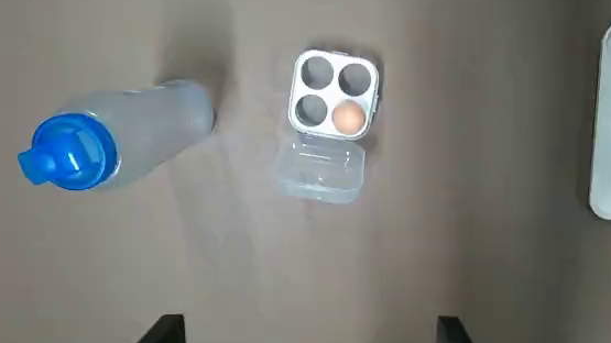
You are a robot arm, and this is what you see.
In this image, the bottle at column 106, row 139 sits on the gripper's left.
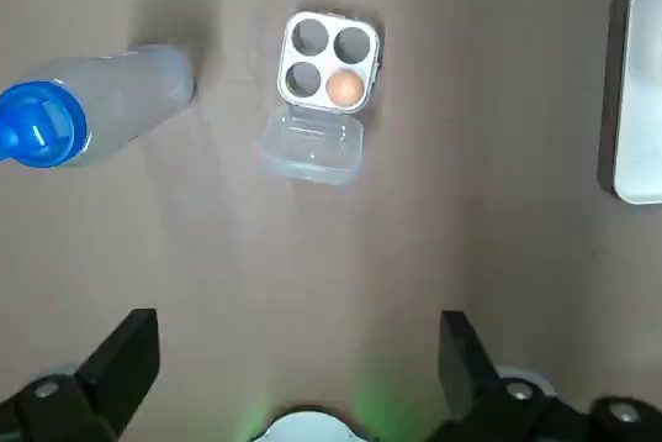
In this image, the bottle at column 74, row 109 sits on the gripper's left.
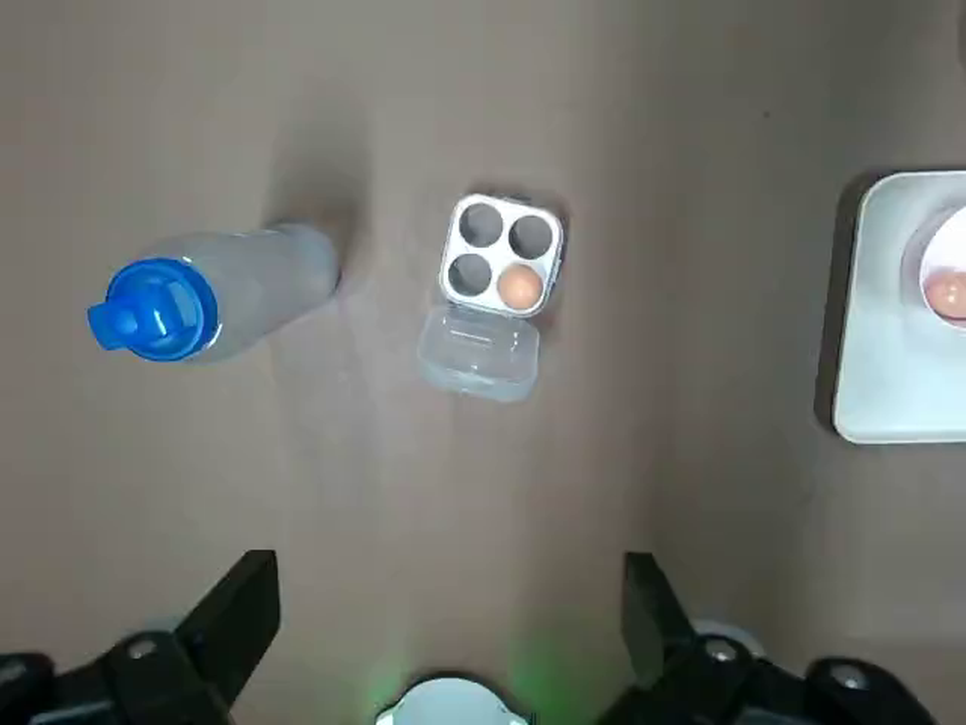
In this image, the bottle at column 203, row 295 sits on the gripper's left.
